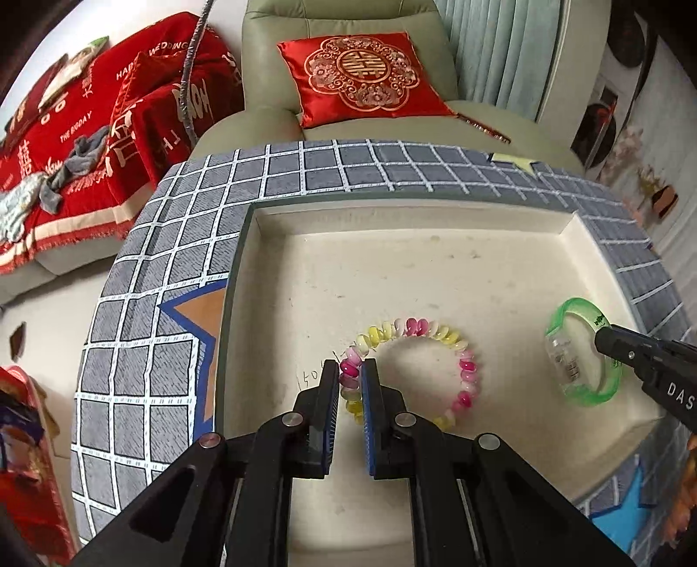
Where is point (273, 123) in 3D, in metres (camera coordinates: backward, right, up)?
(-0.491, -0.174, 0.390)

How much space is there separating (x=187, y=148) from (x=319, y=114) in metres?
0.349

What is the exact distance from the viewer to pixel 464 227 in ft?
0.644

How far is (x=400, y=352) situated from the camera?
0.144 meters

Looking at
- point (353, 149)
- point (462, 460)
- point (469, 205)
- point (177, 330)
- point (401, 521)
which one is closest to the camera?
point (462, 460)

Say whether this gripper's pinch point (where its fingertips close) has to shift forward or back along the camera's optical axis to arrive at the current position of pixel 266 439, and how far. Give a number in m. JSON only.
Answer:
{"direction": "back", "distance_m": 0.066}

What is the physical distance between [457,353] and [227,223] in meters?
0.203

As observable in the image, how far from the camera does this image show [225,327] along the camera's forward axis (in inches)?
4.81

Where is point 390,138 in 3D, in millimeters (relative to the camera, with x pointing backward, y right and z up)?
(-492, 82, 338)

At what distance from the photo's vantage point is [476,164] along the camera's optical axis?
27.3 cm

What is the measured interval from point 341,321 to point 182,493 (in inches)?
4.86

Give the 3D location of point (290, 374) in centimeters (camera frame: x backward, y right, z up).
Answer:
(-13.9, -3.3, -4.1)

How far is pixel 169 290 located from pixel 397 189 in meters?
0.213

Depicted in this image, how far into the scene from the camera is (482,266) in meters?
0.182

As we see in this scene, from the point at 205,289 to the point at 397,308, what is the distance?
13.3 centimetres

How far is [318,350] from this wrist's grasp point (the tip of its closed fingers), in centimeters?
2.5

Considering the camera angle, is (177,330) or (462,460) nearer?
(462,460)

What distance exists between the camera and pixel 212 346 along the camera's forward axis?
0.492ft

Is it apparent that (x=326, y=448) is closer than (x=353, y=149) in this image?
Yes

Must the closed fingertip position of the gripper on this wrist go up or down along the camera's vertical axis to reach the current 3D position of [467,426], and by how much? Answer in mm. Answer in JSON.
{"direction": "down", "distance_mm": 34}

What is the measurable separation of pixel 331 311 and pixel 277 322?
3.3cm

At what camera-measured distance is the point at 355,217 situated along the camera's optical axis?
0.185 metres

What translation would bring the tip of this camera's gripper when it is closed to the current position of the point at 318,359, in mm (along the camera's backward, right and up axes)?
(-13, -18, 1)

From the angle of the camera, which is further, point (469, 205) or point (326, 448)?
point (469, 205)

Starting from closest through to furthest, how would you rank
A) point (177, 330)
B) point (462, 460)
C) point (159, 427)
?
point (462, 460) → point (159, 427) → point (177, 330)

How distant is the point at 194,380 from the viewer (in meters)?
0.138

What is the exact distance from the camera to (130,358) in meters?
0.141
